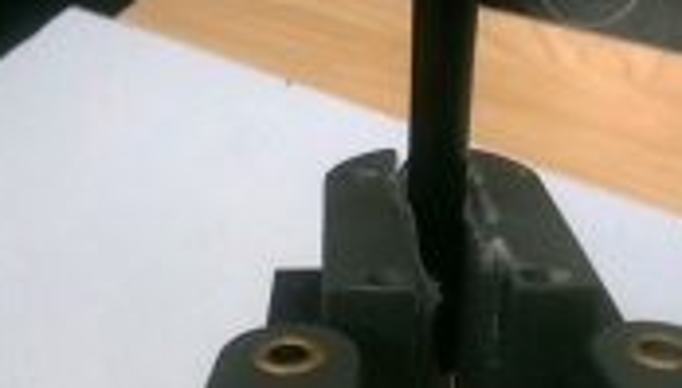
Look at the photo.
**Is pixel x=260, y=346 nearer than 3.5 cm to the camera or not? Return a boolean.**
false

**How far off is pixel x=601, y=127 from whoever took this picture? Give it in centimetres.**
36.2

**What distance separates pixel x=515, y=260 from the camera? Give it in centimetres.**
8.5

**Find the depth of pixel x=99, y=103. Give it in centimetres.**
45.2

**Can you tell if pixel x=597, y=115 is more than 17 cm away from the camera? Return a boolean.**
true

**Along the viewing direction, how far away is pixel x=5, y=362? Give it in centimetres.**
33.7

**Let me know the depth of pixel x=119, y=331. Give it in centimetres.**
32.9

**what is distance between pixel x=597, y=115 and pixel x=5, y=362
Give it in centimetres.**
26.6

